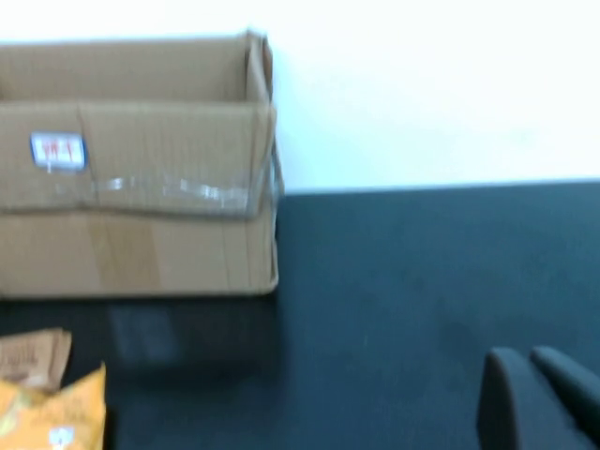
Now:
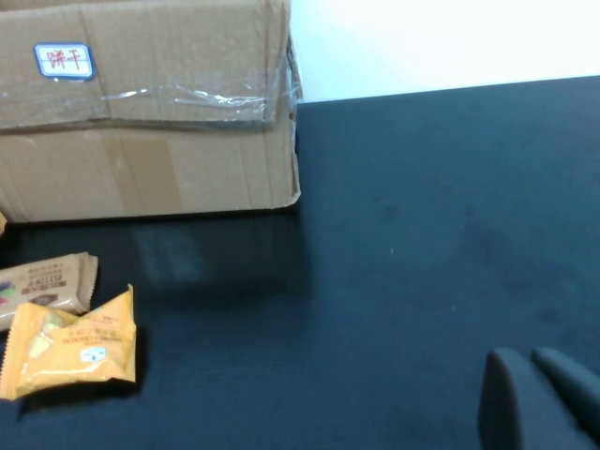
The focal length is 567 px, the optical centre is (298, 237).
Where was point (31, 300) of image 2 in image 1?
[2, 377]
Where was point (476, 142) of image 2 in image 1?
[444, 238]
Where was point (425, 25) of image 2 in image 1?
[399, 127]
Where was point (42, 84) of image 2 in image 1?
[34, 170]
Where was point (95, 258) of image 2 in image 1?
[69, 336]
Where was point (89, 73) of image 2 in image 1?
[81, 162]
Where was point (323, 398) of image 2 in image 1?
out of view
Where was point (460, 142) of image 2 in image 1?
[429, 237]
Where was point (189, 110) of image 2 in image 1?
[175, 200]
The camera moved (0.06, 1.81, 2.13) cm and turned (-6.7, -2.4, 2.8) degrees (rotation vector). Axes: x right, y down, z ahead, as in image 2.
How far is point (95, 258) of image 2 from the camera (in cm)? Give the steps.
Match in image 1: (69, 336)
Lens distortion: small
Corrected for the turn = (69, 336) rotated by (6.7, 2.4, -2.8) degrees = (103, 278)
Shift in y = 278 - 258 = 20 px
Pixels from centre = 278 - 237 = 41 px
Depth = (focal length × move down - pixels from centre × move ahead) / shift = (567 × 1.81 - 41 × 2.13) / 20 = (1026.27 - 87.33) / 20 = 938.94 / 20 = 46.9 cm
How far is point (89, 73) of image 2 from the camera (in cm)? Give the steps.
Match in image 1: (81, 162)
Lens distortion: small
Corrected for the turn = (81, 162) rotated by (6.7, 2.4, -2.8) degrees = (98, 105)
Shift in y = 105 - 73 = 32 px
Pixels from centre = 105 - 237 = -132 px
Depth = (focal length × move down - pixels from centre × move ahead) / shift = (567 × 1.81 - (-132) × 2.13) / 32 = (1026.27 - (-281.16)) / 32 = 1307.43 / 32 = 40.9 cm
